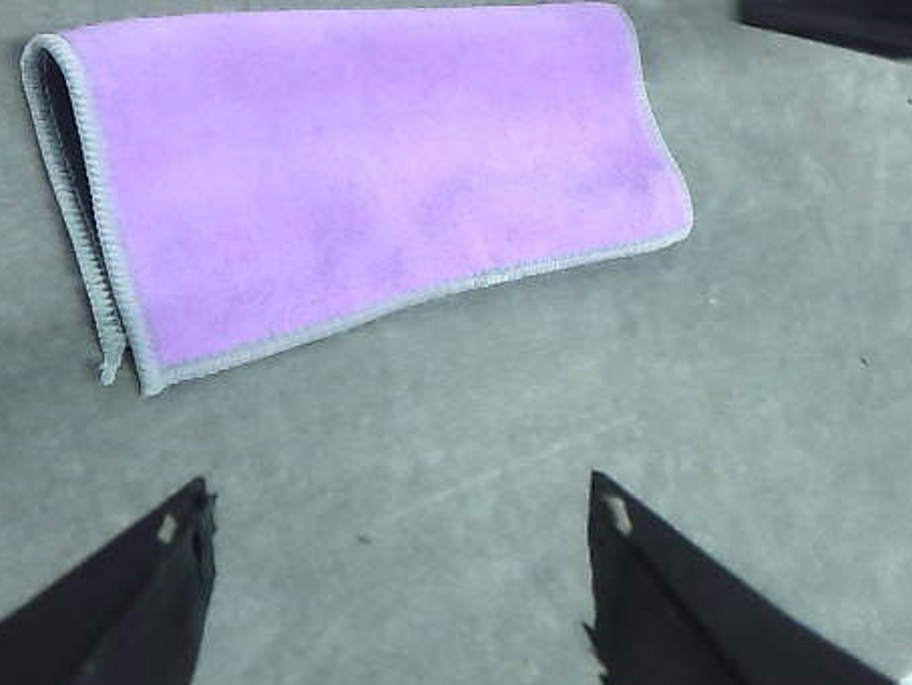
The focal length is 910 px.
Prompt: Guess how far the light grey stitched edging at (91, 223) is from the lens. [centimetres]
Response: 28.2

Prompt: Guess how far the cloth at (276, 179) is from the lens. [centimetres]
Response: 31.1

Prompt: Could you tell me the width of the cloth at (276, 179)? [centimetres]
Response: 11.3

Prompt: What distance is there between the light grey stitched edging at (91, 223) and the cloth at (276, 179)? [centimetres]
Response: 6.3

